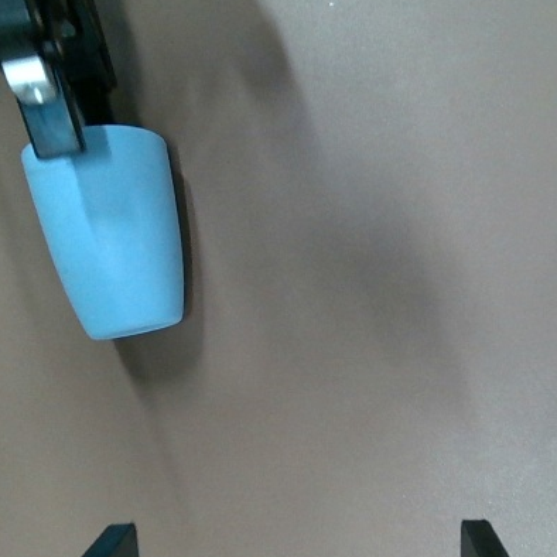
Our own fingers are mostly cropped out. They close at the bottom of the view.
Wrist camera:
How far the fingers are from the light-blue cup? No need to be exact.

Around 0.21 metres.

